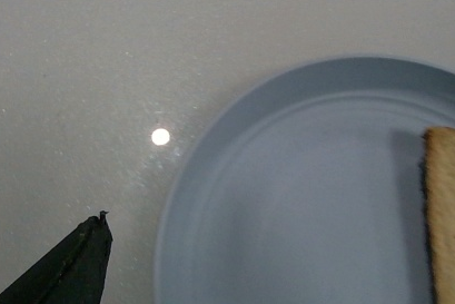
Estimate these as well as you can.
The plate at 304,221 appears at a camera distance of 207 millimeters.
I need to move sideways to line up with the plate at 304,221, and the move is 22 millimeters right.
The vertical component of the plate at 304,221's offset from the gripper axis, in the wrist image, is 77 millimeters down.
